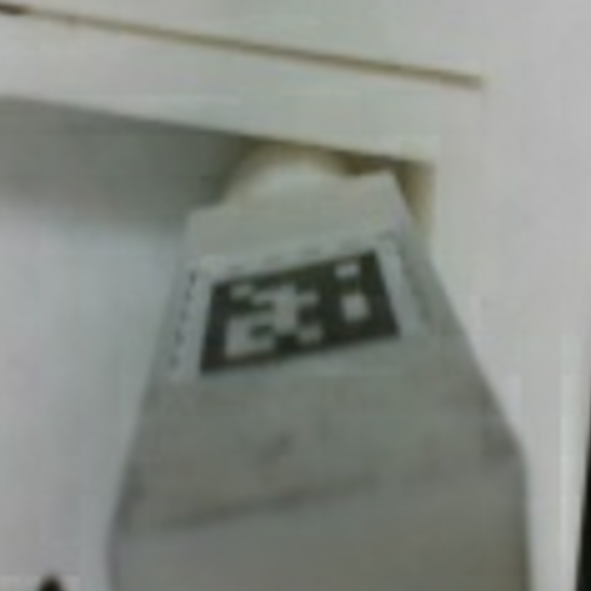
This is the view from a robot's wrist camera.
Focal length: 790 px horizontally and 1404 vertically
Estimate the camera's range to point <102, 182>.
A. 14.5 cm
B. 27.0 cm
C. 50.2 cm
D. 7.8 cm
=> A
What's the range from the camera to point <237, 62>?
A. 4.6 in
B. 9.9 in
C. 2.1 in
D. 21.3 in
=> A
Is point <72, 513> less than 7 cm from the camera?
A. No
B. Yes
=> A
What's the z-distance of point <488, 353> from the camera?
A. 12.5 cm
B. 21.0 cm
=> A
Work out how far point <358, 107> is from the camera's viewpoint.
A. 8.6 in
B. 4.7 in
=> B
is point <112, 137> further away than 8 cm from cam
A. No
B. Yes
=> B
